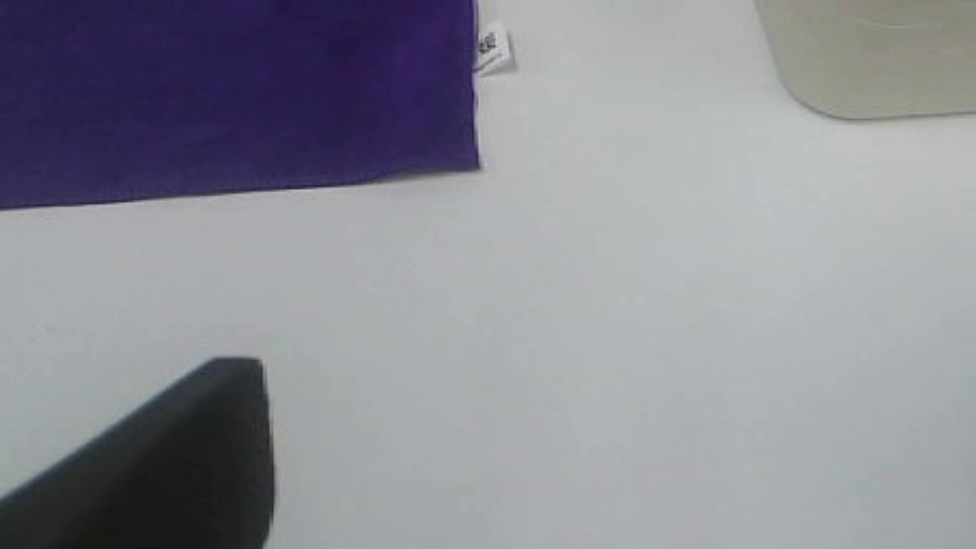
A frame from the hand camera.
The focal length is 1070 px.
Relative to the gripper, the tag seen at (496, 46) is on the left.
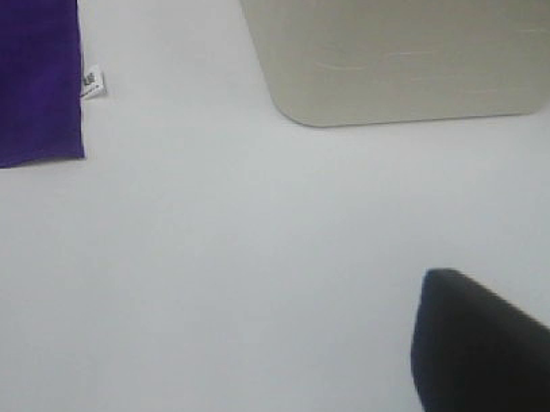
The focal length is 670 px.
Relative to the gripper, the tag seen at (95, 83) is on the left.
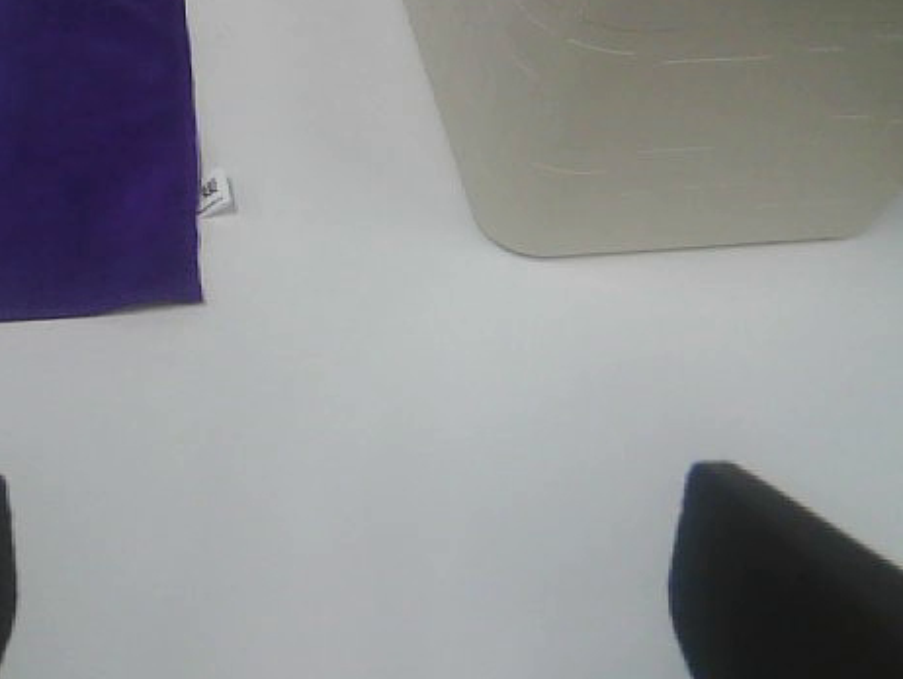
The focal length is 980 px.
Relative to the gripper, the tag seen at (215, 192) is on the left.
